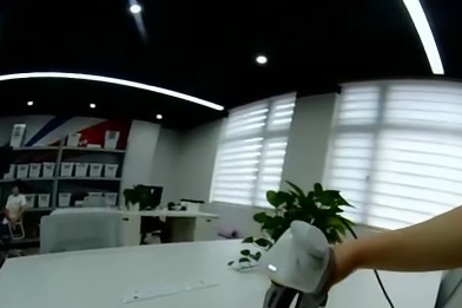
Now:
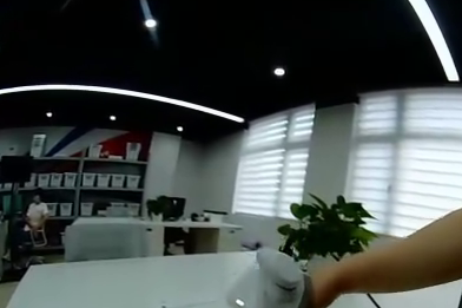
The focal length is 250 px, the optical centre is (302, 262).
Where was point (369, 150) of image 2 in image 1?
[348, 140]
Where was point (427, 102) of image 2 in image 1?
[409, 93]
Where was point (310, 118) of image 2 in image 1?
[290, 107]
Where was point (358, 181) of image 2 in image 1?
[337, 170]
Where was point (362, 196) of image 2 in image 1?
[340, 185]
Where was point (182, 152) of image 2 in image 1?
[160, 141]
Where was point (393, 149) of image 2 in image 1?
[373, 139]
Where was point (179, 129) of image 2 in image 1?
[159, 117]
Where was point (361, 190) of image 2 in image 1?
[339, 179]
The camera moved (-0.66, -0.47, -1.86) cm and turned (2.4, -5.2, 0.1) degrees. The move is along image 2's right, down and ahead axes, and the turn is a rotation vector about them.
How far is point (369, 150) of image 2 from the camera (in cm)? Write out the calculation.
Match in image 1: (348, 140)
Lens distortion: too large to triangulate
Estimated depth ≈ 252.1 cm
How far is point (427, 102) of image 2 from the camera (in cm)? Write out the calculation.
Match in image 1: (409, 93)
Lens distortion: too large to triangulate
Estimated depth ≈ 200.4 cm
